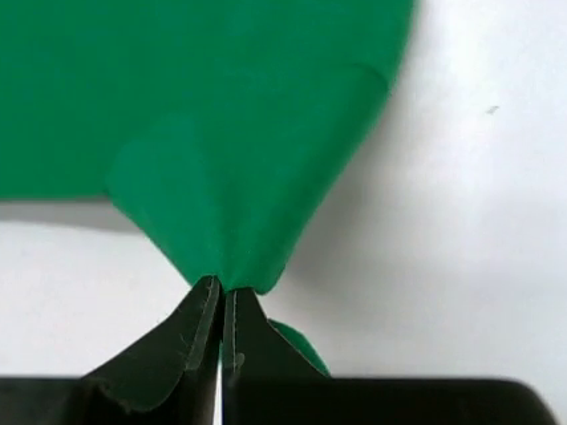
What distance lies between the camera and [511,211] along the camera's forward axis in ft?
1.025

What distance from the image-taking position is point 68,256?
36.0 cm

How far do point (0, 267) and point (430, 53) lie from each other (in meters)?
0.331

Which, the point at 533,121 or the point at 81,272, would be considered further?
the point at 81,272

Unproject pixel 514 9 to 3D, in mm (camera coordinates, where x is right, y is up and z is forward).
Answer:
(134, 118, 317)

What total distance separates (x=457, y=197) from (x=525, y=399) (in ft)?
0.970

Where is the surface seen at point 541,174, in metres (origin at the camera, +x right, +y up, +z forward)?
(0.148, 0.022, 0.311)

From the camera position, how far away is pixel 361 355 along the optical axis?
1.061 ft

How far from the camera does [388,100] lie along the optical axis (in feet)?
1.050

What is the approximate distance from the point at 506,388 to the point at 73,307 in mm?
366

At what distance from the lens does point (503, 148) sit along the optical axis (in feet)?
1.032

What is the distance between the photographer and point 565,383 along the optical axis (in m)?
0.304

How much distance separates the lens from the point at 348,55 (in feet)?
1.008

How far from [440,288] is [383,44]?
14.8 cm

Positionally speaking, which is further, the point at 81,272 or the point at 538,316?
the point at 81,272

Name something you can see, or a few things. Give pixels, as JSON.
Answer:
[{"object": "green cloth", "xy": [218, 227]}]

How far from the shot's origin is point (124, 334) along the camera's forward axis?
351mm
